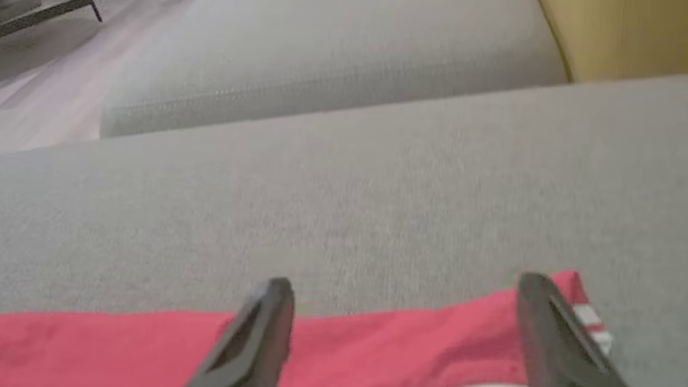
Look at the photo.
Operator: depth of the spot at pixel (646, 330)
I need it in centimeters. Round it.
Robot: Its depth is about 21 centimeters.
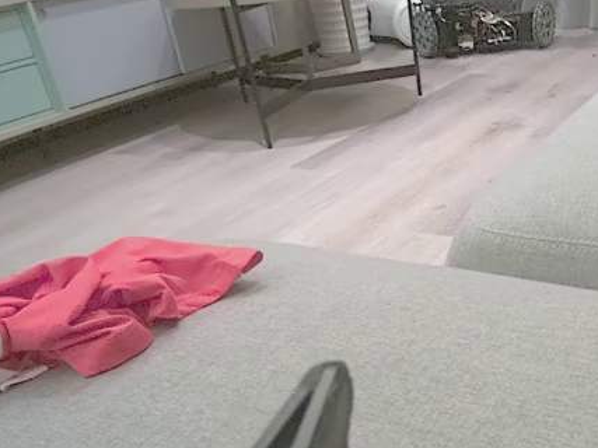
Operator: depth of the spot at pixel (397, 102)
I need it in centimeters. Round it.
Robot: Its depth is about 270 centimeters.
